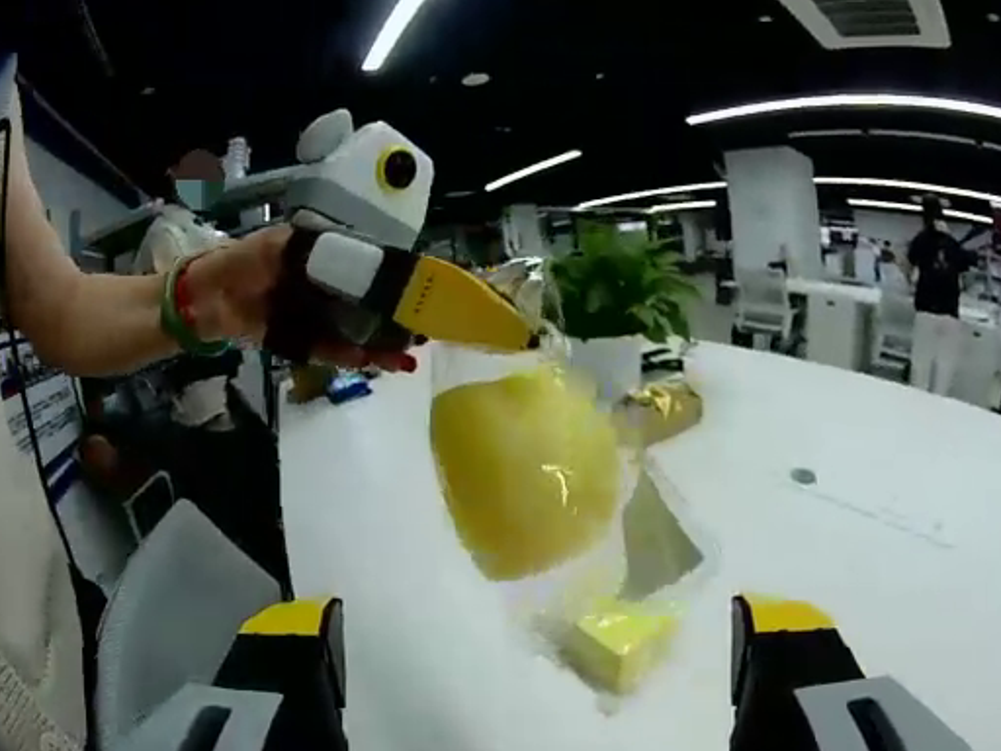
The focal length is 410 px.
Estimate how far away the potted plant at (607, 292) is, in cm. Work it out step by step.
Actual size ≈ 22.7 cm
Opposite edges: (571, 254), (655, 342)
Apparent size = √((655 - 571)² + (342 - 254)²) = 122 px
Distance from the camera = focal length · actual size / apparent size = 410 · 22.7 / 122 = 76.3 cm
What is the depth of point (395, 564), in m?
0.430
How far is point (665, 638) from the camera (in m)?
0.272
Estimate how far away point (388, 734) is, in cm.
23.2
